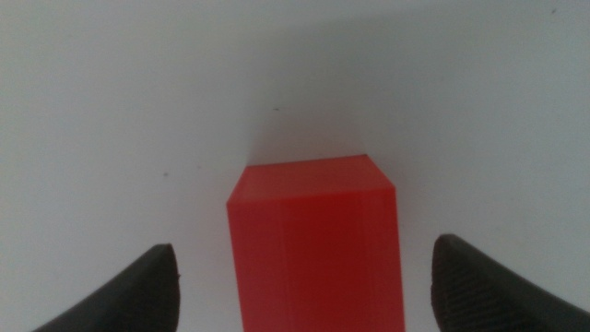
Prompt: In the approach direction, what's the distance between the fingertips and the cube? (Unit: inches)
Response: 0.6 inches

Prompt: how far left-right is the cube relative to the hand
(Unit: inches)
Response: 0.1 inches right

